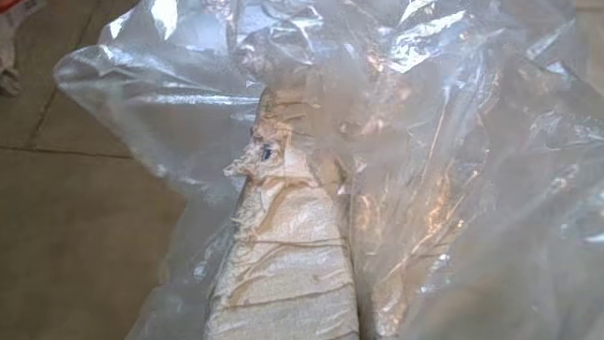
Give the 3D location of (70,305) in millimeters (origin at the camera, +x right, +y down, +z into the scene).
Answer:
(-305, 178, 805)

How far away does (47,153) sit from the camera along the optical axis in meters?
0.943

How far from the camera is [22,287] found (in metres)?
0.819

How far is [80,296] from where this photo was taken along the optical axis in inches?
31.95

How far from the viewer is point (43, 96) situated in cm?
101.3

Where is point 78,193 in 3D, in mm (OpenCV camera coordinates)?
(-335, 35, 902)

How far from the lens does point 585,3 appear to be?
1.117 metres

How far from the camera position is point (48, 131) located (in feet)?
3.175

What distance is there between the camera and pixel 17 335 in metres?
0.783

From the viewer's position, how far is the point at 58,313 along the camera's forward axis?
79.8cm

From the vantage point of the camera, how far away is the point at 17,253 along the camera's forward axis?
84.8cm

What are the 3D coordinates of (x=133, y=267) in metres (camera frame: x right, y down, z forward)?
(-0.231, 0.132, 0.834)
